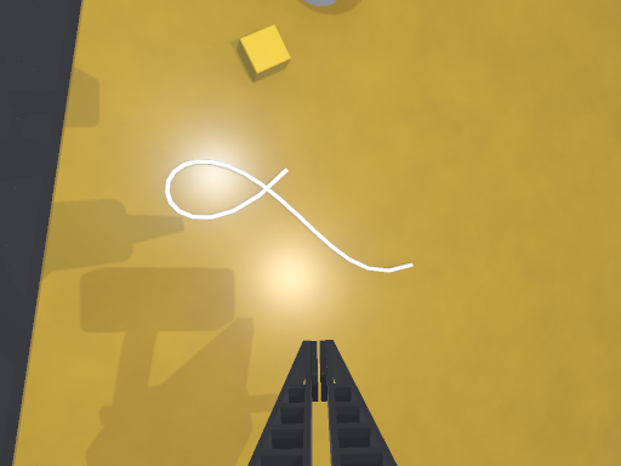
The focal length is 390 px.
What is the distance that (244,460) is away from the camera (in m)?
0.317

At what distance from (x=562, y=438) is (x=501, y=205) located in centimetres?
25.9

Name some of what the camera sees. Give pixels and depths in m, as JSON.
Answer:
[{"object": "block", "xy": [263, 52], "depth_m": 0.284}]

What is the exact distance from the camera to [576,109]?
393mm

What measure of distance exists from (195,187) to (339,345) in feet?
0.581

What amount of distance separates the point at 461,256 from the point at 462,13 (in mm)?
221

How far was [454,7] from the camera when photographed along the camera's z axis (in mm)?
349

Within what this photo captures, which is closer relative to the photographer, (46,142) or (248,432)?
(248,432)

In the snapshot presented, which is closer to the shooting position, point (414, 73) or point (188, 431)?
point (188, 431)

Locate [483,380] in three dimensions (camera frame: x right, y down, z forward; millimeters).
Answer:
(169, 144, 378)

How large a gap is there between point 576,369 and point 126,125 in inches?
19.21

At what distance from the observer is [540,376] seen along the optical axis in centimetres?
39.7

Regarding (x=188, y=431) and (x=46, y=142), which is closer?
(x=188, y=431)

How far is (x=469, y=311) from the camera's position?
36.9cm

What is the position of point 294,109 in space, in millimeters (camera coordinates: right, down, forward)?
(-13, -100, 314)

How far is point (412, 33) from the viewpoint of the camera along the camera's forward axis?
0.339 meters

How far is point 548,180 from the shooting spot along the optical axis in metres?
0.387

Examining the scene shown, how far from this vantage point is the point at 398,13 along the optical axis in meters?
0.334
